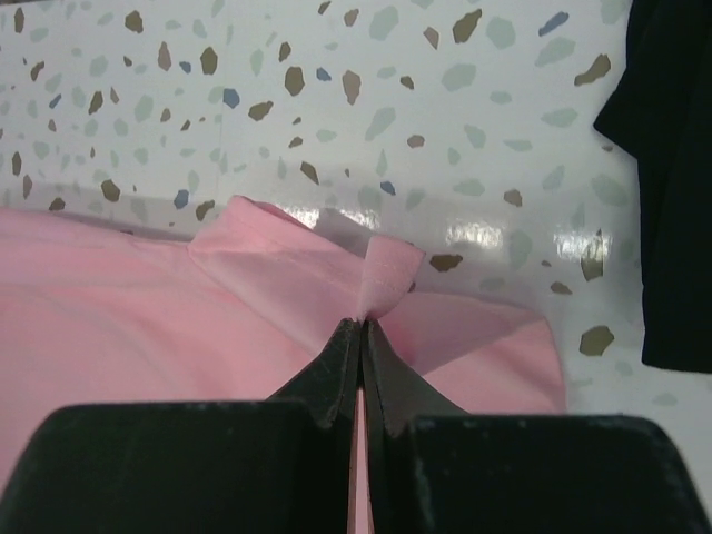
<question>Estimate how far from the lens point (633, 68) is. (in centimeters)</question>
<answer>20.3 centimeters</answer>
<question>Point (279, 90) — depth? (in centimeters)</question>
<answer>28.8 centimeters</answer>
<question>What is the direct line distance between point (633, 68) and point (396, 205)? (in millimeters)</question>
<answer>136 millimeters</answer>
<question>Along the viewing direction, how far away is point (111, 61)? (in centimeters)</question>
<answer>33.4 centimeters</answer>
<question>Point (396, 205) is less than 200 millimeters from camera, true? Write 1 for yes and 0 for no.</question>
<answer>0</answer>
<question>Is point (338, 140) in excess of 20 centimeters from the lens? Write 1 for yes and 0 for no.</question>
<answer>1</answer>
